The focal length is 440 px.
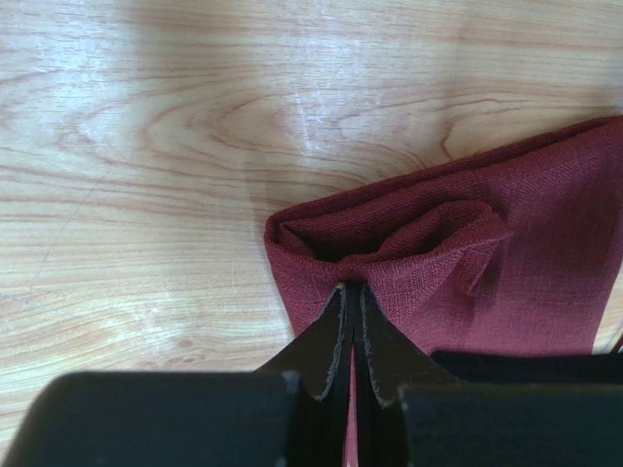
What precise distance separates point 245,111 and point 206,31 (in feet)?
0.077

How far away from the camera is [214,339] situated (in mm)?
187

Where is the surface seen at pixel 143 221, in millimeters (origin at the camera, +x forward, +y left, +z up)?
(145, 53, 4)

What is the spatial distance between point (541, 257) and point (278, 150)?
0.429 ft

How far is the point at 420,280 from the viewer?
0.152 metres

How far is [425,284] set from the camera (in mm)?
155

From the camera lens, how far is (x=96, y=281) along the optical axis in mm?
156

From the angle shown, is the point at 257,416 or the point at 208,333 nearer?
the point at 257,416

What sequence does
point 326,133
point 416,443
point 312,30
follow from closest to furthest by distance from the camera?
point 416,443, point 312,30, point 326,133

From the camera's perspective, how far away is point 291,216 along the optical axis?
154mm

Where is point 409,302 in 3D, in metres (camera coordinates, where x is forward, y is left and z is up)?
(0.159, -0.036, -0.026)

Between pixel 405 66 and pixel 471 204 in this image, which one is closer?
pixel 405 66

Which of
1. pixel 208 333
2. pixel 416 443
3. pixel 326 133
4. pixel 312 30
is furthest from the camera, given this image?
pixel 208 333

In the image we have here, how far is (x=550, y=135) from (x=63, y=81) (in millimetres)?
159

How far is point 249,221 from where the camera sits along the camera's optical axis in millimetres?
155

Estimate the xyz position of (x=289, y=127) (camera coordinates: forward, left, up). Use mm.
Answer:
(136, 6, 32)

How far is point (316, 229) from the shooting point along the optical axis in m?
0.153

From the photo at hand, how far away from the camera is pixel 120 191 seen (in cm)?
13.7

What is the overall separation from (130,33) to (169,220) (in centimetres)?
5.7

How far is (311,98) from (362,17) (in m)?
0.027

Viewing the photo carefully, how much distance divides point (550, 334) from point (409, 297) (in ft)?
0.379

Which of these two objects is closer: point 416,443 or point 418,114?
point 416,443

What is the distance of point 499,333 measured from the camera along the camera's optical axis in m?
0.216
